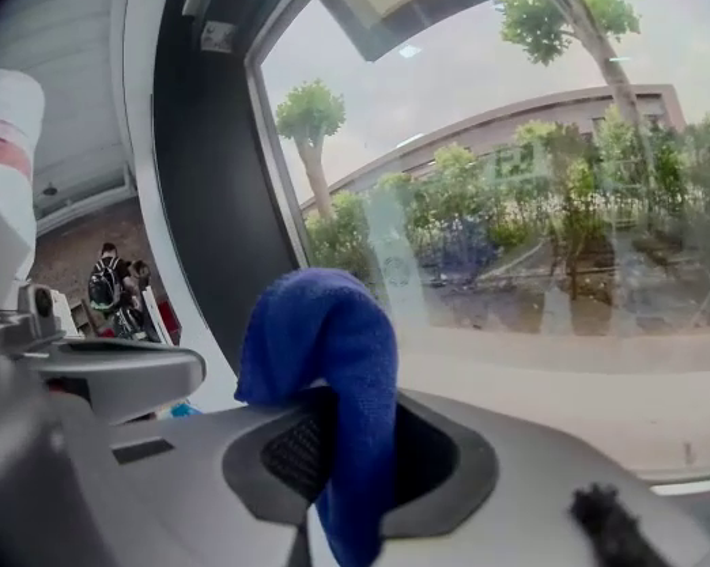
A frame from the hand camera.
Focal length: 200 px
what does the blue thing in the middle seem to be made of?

it looks like soft, fuzzy fabric, like a microfiber towel.

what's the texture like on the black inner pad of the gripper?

it has a bumpy, grid-like texture.

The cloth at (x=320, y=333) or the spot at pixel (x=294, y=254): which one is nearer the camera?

Looks like the cloth at (x=320, y=333).

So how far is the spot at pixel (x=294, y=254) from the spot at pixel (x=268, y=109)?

Roughly 19.6 cm.

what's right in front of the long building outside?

a row of green bushes

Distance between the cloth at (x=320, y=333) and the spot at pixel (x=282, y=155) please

It's about 24.5 cm.

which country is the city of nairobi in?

nairobi is in kenya.

